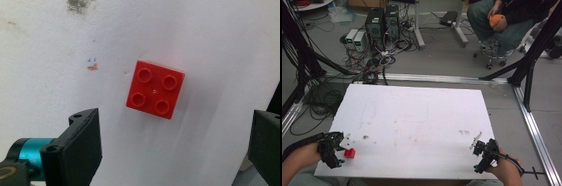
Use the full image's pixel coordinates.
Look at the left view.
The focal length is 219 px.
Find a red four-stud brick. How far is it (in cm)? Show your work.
Location: (157, 89)
Edge pixels: (147, 113), (161, 66)
Apparent span = √((161 − 147)² + (113 − 66)²) = 49 px
Real span ≈ 3.1 cm
Distance from the camera = focal length × real span ÷ apparent span = 219 × 3.1 ÷ 49 = 13.9 cm
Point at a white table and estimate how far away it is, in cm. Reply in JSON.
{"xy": [16, 67], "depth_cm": 19.0}
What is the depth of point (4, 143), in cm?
20.8
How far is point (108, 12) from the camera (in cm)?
17.0
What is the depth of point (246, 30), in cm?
15.9
